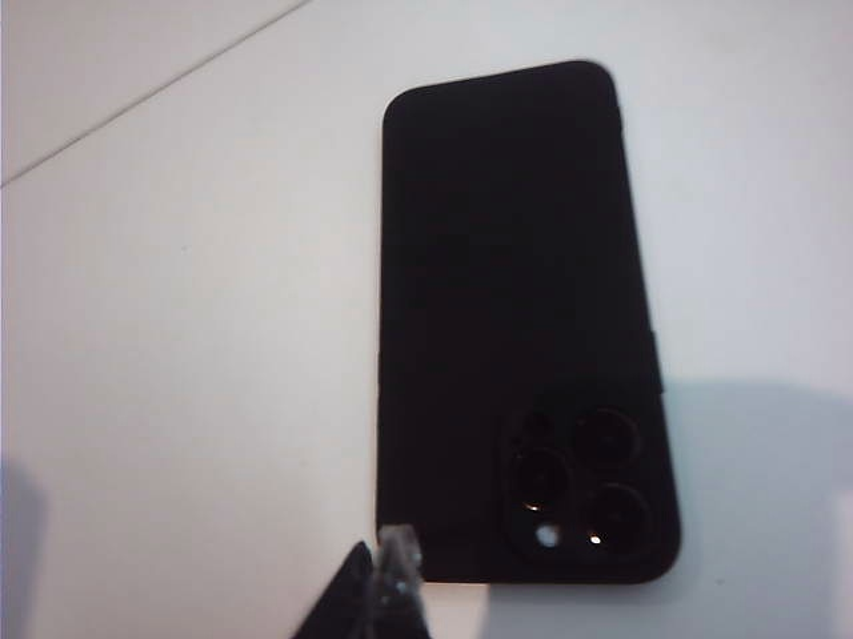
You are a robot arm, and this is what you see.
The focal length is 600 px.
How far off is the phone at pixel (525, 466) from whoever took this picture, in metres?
About 0.161 metres.
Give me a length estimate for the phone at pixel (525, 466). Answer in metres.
0.161 metres, roughly.
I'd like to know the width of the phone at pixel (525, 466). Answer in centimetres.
roughly 7.9 centimetres
